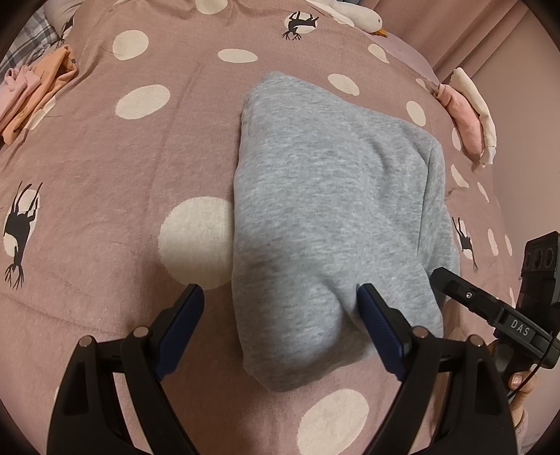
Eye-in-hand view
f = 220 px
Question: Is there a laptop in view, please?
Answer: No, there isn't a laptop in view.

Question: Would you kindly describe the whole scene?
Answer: A pinkish-brown cover with cream spots, a few of them marked with dark animal-like figures, fills most of the view. Pink and orange folded fabric and a bit of plaid cloth are at the upper left, and more pink and cream fabric is at the upper right. A hand holds a black camera-like device at the right edge.

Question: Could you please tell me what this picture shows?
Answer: It shows a bundled piece of grey fabric lying on a pinkish-brown cloth with pale spots, with dark gripper fingers reaching in from the bottom edge.

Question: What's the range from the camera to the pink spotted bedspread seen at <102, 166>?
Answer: 0.144 m

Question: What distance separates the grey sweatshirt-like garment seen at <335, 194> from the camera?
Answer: 0.123 m

